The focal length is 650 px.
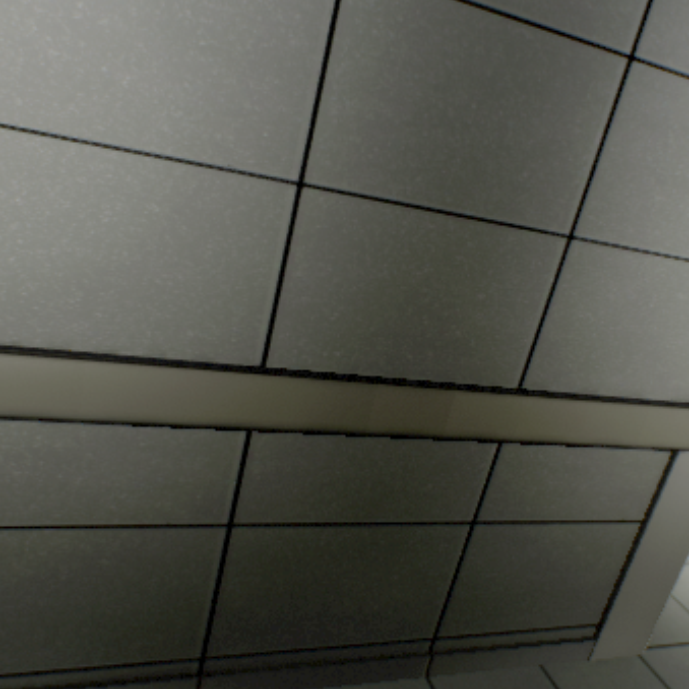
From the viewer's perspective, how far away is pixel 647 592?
2.58 m

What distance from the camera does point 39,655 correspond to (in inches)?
72.1

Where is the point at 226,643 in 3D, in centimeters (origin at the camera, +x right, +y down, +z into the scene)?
(-36, 92, 203)

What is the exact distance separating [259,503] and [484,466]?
73 centimetres

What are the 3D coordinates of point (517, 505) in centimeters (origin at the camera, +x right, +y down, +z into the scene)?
(58, 54, 220)

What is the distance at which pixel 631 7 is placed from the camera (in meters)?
1.65

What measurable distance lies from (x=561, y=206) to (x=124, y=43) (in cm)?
119

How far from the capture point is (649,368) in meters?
2.15

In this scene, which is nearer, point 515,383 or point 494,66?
point 494,66

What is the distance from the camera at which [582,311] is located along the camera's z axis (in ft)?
6.48

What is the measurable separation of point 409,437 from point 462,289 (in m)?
0.45

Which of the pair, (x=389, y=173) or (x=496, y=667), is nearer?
(x=389, y=173)

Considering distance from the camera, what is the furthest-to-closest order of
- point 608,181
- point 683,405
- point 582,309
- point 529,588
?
1. point 529,588
2. point 683,405
3. point 582,309
4. point 608,181

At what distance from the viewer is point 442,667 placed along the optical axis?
237 centimetres

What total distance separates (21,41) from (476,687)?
2.41m

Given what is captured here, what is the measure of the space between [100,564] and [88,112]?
1170 mm

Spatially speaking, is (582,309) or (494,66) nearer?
(494,66)

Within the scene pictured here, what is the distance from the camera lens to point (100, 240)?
1.46 metres

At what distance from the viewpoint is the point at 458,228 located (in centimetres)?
173

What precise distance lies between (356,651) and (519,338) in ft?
3.93

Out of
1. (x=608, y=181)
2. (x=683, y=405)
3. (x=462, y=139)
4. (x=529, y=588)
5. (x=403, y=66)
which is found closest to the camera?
(x=403, y=66)

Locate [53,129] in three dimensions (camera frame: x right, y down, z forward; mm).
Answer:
(-606, -450, 1350)

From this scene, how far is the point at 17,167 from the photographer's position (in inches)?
53.3
